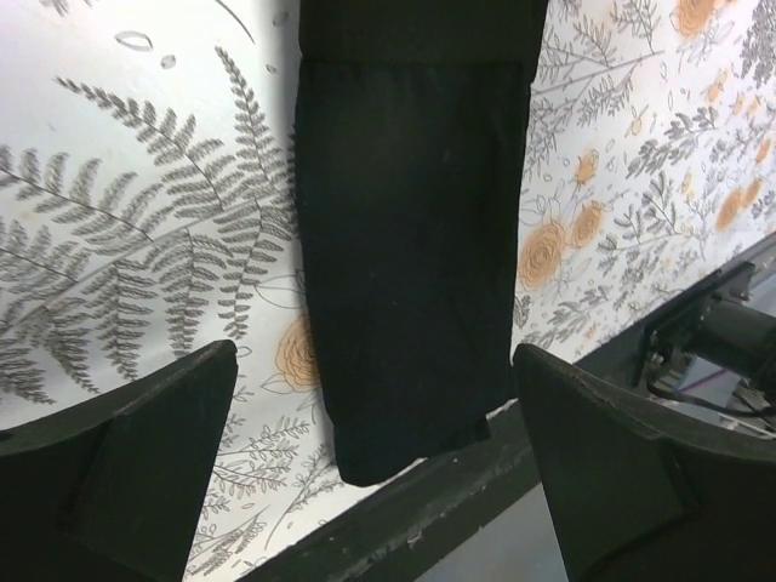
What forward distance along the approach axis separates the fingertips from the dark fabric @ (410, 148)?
around 0.067 metres
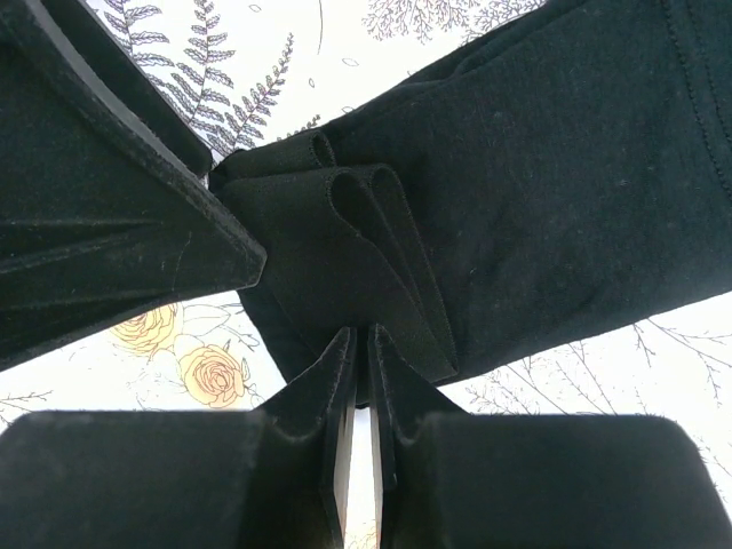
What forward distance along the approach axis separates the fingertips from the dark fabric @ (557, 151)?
around 0.037 metres
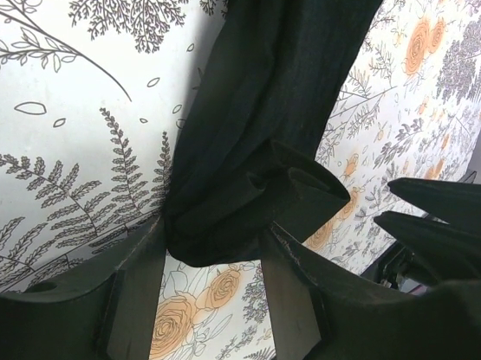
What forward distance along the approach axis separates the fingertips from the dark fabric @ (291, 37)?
around 0.064 metres
